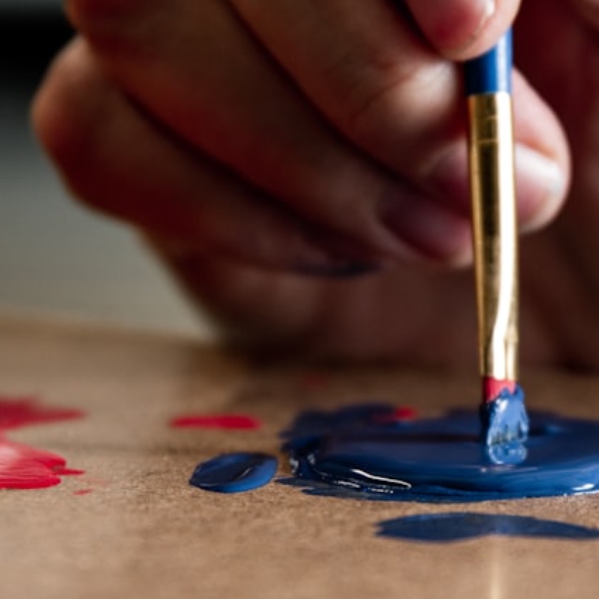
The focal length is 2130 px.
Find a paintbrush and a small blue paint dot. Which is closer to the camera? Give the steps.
Paintbrush: at (496, 250), depth: about 27.7 cm
Small blue paint dot: at (492, 527), depth: about 23.4 cm
Compare the depths: 23.4 < 27.7
Closer: small blue paint dot
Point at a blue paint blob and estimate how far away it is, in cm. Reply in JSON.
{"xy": [462, 461], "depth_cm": 25.8}
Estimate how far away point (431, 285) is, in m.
0.402
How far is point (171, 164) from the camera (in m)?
0.343
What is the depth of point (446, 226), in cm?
32.6
